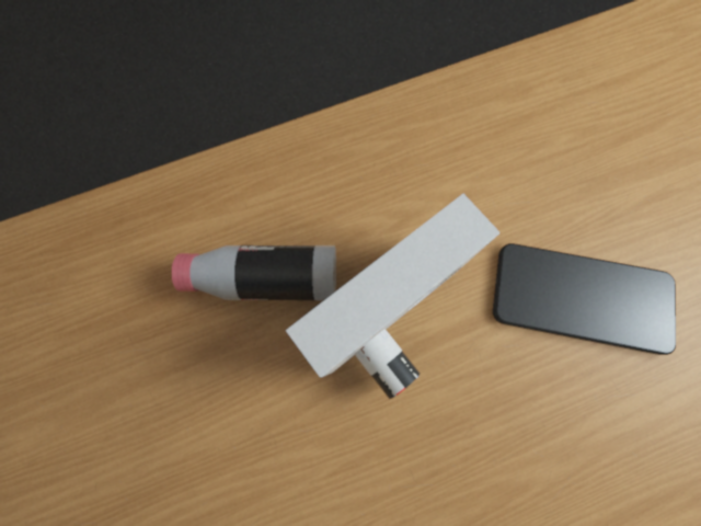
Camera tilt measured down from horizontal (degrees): 76
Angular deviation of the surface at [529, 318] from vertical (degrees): 90
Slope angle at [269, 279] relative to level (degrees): 27
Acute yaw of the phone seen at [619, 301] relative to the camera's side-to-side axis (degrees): 11
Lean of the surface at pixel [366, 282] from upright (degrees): 90
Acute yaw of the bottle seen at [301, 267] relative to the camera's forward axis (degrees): 87
